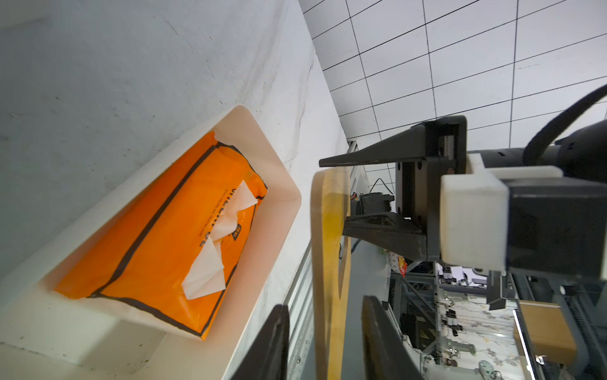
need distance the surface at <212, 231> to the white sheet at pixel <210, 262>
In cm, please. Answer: 2.2 cm
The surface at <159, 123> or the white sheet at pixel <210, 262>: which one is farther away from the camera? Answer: the surface at <159, 123>
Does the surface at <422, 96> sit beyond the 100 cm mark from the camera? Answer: nope
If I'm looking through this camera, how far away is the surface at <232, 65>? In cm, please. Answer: 31.5 cm
